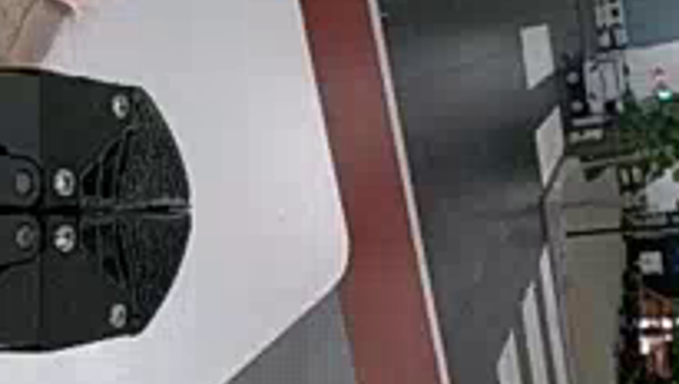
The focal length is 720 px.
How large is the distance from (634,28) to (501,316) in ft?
32.302

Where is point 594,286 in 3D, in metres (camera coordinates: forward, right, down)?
(8.539, 3.145, 1.165)

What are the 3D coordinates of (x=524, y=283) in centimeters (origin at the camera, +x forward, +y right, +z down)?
(536.5, 142.1, 69.7)

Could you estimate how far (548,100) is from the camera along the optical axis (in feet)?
24.395

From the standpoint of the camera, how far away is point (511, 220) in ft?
17.135

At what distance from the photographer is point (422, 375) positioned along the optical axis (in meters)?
3.200

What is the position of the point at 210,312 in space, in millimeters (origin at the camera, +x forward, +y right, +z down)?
(471, -81, 77)

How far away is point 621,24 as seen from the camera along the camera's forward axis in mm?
12634

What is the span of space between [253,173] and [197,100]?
72mm

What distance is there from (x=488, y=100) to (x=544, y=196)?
1.986 meters

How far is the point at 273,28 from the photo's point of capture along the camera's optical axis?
0.581 meters

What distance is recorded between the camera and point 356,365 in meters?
2.596

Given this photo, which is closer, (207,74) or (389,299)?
(207,74)

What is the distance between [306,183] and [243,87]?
10.3 centimetres

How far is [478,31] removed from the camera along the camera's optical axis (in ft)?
16.197

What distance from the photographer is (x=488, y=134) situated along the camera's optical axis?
4868 mm

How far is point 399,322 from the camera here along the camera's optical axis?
3028mm

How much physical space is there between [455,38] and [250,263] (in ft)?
13.286

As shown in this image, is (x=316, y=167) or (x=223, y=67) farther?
(x=316, y=167)

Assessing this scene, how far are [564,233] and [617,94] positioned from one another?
10.003 feet

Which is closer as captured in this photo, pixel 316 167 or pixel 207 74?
pixel 207 74

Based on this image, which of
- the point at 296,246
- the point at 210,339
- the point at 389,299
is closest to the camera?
the point at 210,339

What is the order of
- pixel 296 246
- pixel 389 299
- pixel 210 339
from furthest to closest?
pixel 389 299 > pixel 296 246 > pixel 210 339
